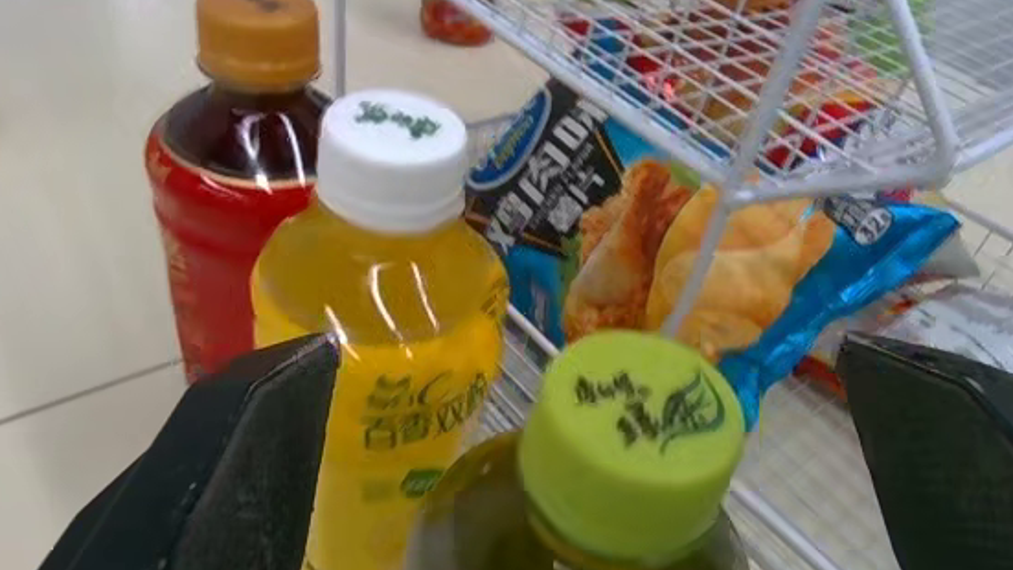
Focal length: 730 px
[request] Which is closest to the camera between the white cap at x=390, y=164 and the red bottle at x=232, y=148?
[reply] the white cap
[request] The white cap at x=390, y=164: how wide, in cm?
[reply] about 2.9 centimetres
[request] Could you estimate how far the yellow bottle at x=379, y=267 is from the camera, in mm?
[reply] about 149 millimetres
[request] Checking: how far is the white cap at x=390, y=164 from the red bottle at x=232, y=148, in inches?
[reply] about 2.9 inches
